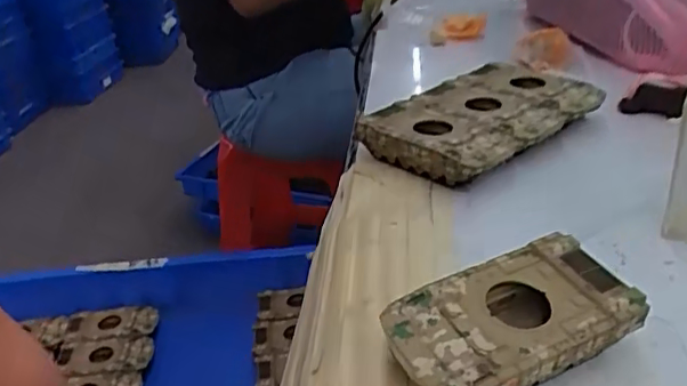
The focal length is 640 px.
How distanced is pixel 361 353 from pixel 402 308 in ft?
0.081

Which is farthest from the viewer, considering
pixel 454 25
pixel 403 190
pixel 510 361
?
pixel 454 25

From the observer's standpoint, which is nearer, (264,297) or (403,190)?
(403,190)

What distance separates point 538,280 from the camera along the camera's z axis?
0.255 metres

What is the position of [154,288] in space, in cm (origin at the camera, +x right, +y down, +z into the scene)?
(-21.4, 10.8, 73.0)

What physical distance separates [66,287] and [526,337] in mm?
640

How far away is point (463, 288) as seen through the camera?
252 millimetres

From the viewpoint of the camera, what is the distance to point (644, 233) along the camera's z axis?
323 mm

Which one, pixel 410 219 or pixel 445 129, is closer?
pixel 410 219

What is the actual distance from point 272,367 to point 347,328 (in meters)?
0.400

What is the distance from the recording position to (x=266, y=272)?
722 millimetres

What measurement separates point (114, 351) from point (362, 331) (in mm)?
491

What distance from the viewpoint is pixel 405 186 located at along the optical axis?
0.386 m

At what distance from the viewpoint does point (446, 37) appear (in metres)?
0.606

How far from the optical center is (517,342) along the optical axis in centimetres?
23.2

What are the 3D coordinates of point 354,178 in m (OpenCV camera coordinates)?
(0.007, -0.009, 0.402)

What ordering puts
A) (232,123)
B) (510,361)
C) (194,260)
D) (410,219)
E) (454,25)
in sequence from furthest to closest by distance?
(232,123)
(194,260)
(454,25)
(410,219)
(510,361)

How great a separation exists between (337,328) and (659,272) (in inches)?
5.99

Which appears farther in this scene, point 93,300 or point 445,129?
point 93,300

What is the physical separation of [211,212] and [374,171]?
135.8 cm

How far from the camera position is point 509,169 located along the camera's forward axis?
389mm

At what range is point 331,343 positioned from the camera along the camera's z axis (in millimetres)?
266

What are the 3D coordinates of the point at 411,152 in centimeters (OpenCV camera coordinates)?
(4.1, -2.4, 38.5)
